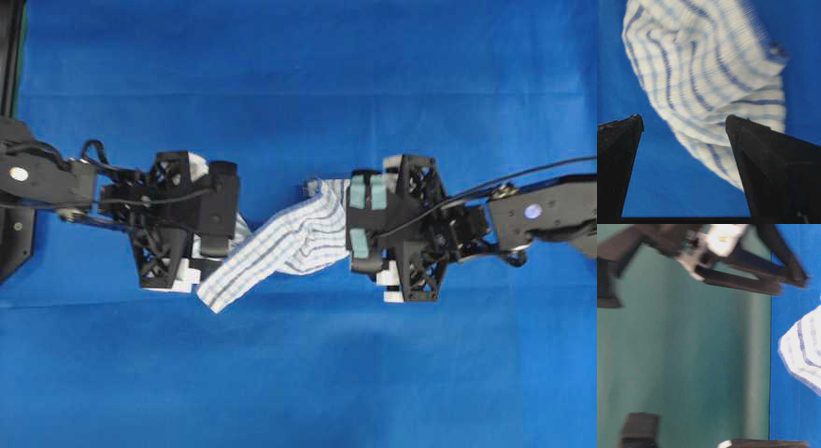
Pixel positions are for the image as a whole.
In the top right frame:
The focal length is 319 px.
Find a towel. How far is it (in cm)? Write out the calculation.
Position in the image: (702, 62)
Edges: (656, 110), (758, 28)
Apparent span = sqrt((758 - 656)^2 + (110 - 28)^2) = 131 px
Real span: about 9.3 cm
Depth = focal length * real span / apparent span = 319 * 9.3 / 131 = 22.6 cm
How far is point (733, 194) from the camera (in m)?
0.263
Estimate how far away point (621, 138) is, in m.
0.121
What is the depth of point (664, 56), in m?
0.237
